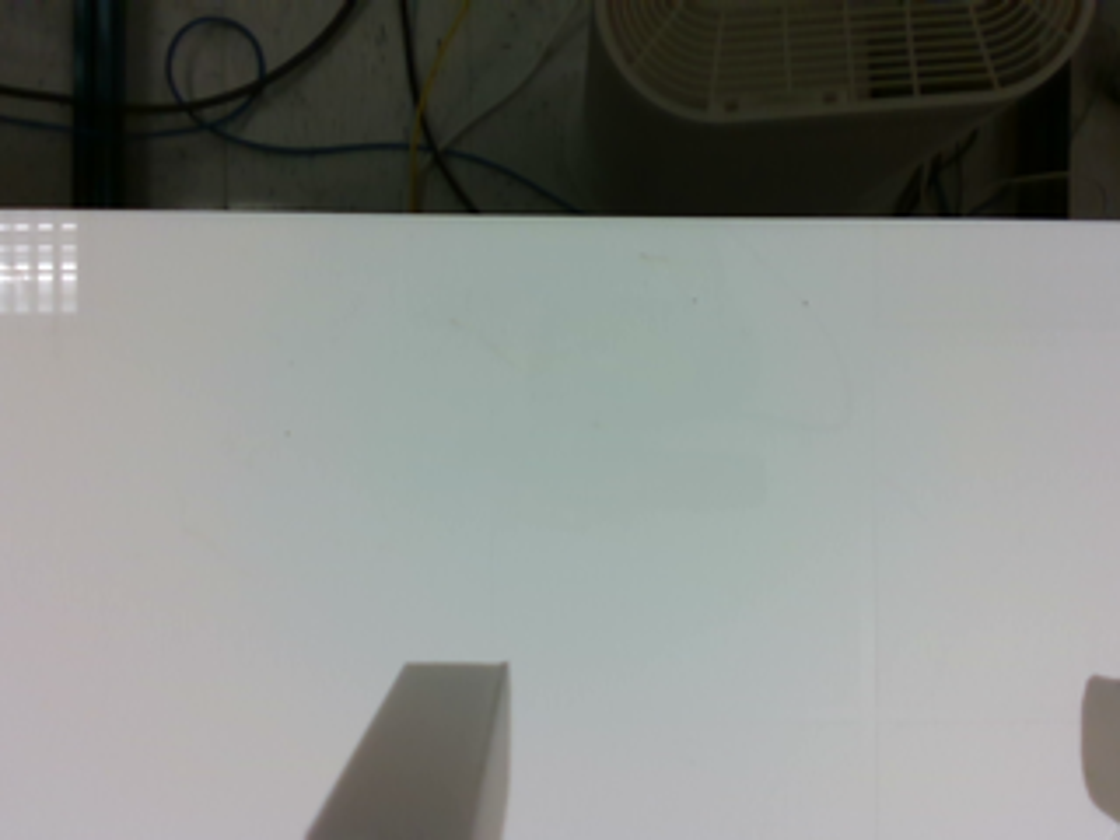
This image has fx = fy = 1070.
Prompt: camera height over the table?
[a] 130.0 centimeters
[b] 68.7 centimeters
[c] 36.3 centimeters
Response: [c] 36.3 centimeters

